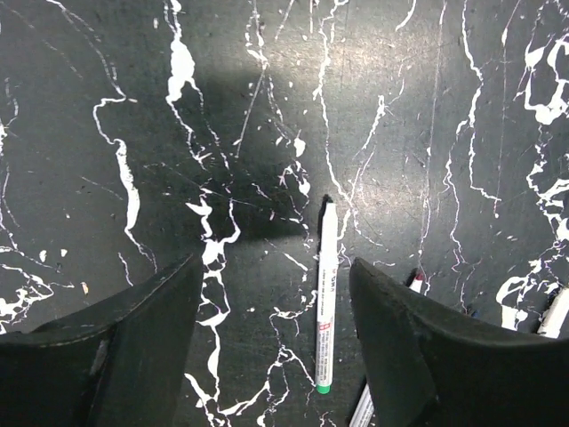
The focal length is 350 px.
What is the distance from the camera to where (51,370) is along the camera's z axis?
53 millimetres

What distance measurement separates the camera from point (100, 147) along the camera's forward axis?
175mm

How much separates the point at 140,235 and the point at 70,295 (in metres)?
0.059

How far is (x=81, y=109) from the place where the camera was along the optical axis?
0.169m

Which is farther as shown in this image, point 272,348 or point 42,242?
point 272,348

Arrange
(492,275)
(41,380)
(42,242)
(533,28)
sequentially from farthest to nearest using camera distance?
(492,275) > (42,242) > (533,28) > (41,380)

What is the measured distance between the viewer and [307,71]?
0.168 meters

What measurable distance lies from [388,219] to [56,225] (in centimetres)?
18.2

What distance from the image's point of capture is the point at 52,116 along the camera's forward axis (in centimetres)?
16.9

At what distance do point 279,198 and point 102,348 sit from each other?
0.132m

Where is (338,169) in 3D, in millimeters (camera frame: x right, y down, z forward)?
(32, -24, 185)

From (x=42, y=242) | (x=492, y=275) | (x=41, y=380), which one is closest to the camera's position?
(x=41, y=380)

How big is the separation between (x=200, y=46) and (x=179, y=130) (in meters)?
0.041

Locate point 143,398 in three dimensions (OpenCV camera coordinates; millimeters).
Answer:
(-34, 46, 87)

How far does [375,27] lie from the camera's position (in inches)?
6.42

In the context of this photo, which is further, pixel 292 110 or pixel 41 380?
pixel 292 110

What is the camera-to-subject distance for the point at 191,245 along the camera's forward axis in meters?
0.195

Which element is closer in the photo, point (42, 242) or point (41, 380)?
point (41, 380)

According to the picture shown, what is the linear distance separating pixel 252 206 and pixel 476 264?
139mm

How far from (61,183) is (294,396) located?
19.5cm

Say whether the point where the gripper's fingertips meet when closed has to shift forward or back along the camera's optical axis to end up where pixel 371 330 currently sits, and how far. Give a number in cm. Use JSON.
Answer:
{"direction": "back", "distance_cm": 3.9}

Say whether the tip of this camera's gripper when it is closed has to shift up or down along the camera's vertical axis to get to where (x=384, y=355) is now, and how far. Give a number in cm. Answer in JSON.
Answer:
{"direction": "down", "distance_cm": 2.0}

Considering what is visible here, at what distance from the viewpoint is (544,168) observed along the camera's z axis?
0.191 metres

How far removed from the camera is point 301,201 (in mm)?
190

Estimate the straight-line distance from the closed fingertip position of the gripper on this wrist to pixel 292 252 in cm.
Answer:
5.2

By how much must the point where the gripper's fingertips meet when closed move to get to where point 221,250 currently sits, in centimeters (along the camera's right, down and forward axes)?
(-3.0, 0.1, 4.8)

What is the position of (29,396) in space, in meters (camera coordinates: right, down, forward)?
(-0.038, 0.028, 0.053)
